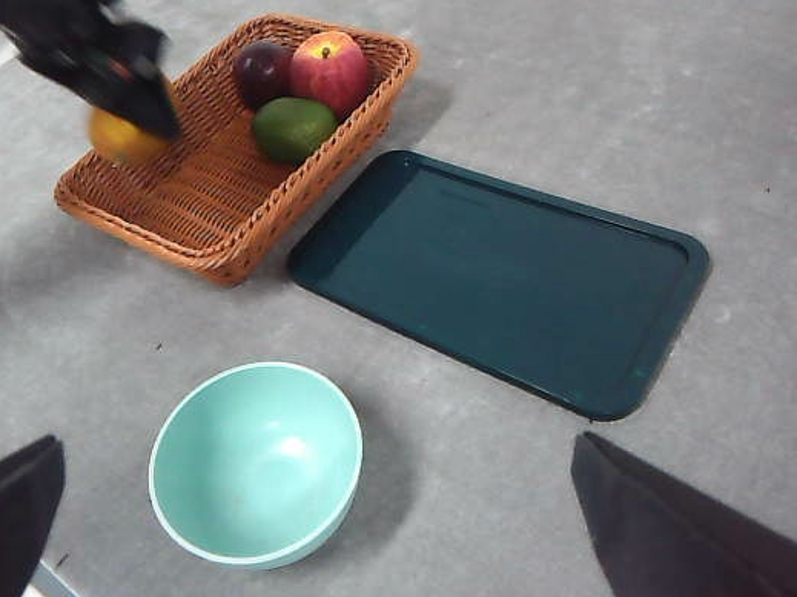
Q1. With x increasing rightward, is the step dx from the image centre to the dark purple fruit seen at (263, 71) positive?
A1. no

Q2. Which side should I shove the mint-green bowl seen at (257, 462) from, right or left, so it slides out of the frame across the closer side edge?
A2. right

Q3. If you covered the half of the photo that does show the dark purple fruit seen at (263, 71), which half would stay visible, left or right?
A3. right

